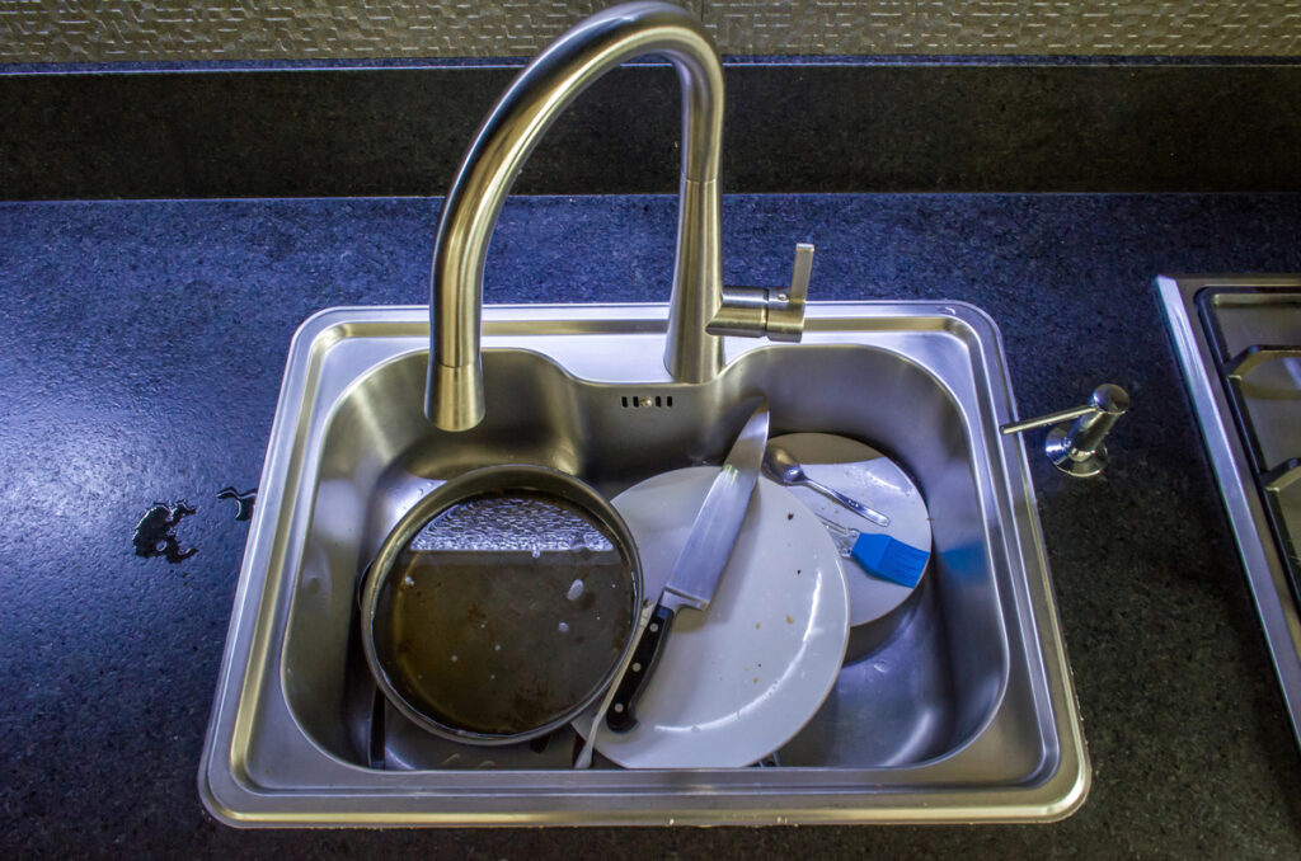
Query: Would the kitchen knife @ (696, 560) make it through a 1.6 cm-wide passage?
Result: No
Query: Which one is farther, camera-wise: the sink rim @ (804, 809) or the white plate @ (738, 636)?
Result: white plate
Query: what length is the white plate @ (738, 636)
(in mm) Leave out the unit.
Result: 242
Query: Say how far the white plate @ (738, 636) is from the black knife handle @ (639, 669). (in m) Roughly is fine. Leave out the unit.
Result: 0.09
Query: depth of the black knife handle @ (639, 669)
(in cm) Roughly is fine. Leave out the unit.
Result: 94
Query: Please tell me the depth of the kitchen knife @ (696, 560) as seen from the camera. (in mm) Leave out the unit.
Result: 996
